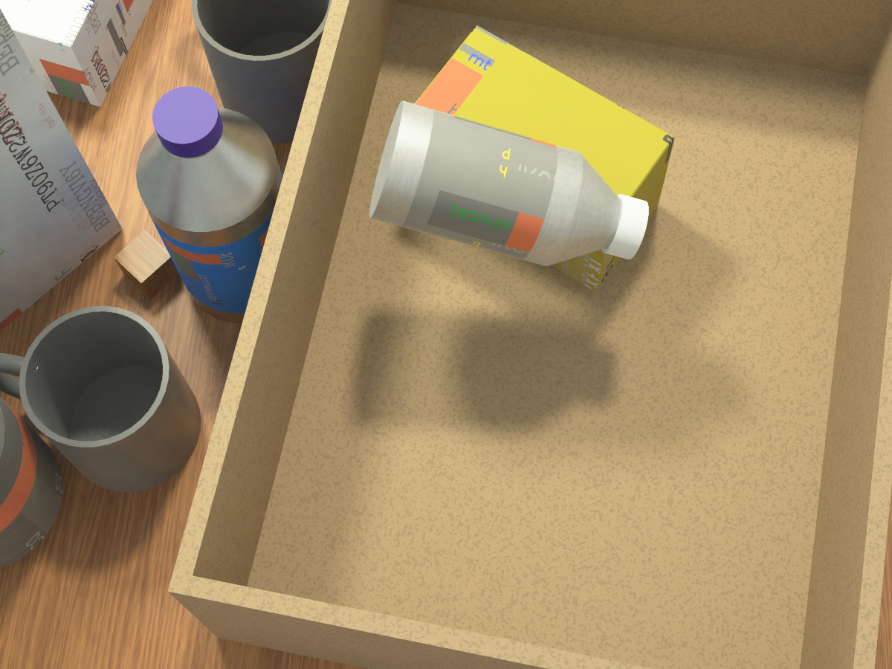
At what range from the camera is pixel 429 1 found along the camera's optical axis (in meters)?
0.842

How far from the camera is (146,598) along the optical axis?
72.4 centimetres

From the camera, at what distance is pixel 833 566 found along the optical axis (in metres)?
0.662

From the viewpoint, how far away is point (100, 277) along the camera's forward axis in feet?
2.600

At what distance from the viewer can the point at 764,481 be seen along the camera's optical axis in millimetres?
735

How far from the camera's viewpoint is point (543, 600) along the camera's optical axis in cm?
71.5

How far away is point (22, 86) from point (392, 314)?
234mm

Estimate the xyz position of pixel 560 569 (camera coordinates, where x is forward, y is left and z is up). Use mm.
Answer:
(721, -59, -121)

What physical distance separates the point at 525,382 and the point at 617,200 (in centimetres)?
12.8

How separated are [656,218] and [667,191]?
0.018 metres

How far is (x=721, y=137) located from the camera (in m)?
0.811

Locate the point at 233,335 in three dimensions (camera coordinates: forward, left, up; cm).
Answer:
(77.7, 11.8, -0.1)

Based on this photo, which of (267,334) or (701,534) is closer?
(267,334)

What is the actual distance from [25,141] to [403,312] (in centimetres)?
22.0

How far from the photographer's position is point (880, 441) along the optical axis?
62.0 cm

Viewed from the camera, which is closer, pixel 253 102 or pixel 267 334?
pixel 267 334

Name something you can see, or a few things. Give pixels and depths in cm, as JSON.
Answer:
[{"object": "mug", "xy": [105, 396], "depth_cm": 76.2}, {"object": "block", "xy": [146, 264], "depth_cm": 76.9}]

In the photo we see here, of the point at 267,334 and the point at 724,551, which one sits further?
the point at 724,551
